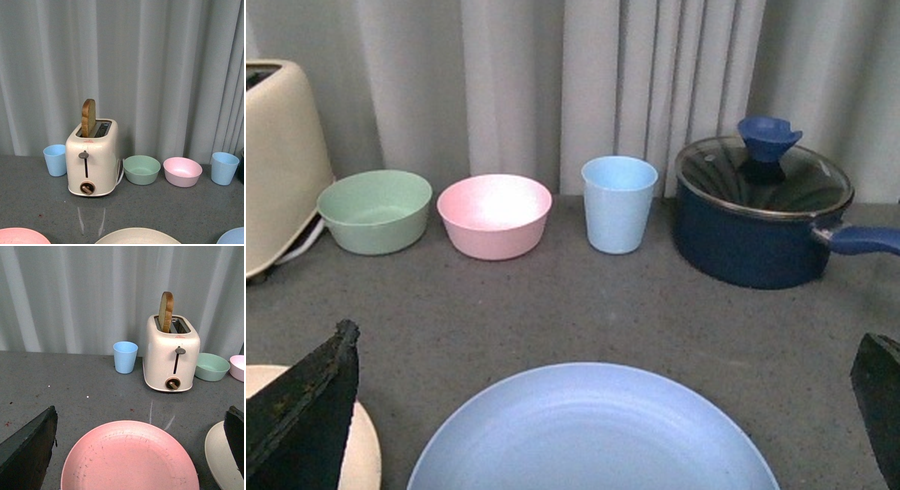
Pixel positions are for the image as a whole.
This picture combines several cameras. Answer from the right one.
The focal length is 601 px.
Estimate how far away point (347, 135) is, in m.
0.73
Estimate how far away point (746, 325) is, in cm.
52.2
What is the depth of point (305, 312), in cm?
53.0
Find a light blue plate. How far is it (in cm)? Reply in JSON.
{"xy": [597, 471], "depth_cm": 39.0}
